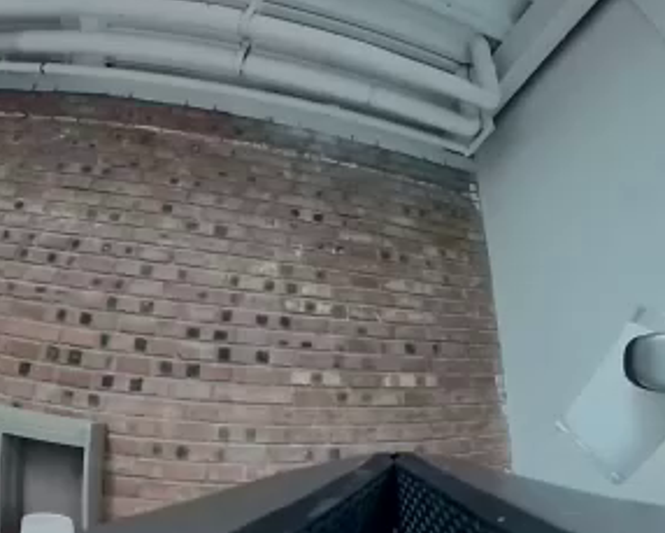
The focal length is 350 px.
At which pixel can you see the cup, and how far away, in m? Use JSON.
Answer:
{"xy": [628, 403], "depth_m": 0.117}

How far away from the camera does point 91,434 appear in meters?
0.764

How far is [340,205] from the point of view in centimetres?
136.8

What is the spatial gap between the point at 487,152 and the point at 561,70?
522mm

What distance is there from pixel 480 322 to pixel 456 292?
0.516ft

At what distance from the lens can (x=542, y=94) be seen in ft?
4.189

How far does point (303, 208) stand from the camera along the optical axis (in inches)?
51.98

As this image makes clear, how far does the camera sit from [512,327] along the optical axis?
126.6 cm

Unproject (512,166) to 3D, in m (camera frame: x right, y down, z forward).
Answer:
(0.789, -0.461, 1.414)

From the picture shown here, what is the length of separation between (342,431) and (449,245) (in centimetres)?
86.9

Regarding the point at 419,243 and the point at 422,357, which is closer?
the point at 422,357

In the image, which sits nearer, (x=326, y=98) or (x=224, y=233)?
(x=224, y=233)

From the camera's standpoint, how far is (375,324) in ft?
3.955

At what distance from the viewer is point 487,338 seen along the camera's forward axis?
129.8 cm

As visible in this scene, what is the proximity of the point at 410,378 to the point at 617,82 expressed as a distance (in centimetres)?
129.9

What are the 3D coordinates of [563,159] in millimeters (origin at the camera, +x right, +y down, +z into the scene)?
(868, -428, 1143)

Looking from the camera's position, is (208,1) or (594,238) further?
(208,1)

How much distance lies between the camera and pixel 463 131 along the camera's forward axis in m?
1.353
